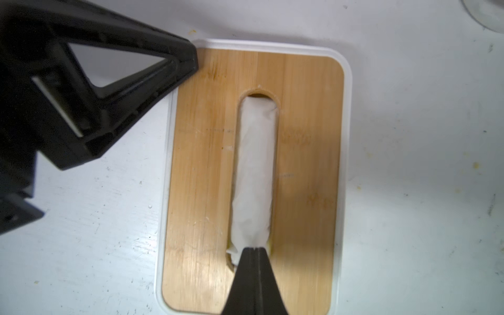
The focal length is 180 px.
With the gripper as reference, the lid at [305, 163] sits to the right.
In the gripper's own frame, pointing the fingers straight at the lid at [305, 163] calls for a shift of 3.6 centimetres to the right and 2.9 centimetres up.
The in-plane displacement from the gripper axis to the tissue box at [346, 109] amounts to 6.4 centimetres to the right and 6.0 centimetres up.
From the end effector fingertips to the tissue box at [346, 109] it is 10.7 centimetres.
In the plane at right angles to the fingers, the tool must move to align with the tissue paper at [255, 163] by 0.1 centimetres to the right and 3.0 centimetres up.
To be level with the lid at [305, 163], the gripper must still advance 4.4 centimetres.
